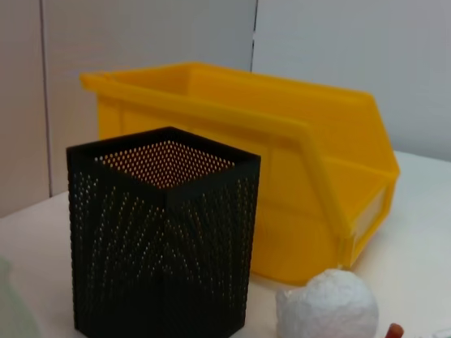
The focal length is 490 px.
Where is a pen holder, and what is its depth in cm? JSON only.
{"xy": [163, 245], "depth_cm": 22.0}
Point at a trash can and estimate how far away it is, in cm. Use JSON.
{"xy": [268, 163], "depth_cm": 32.1}
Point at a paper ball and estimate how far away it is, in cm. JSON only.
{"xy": [328, 312], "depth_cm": 26.7}
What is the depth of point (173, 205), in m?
0.217
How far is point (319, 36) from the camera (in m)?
0.714
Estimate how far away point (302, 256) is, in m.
0.336
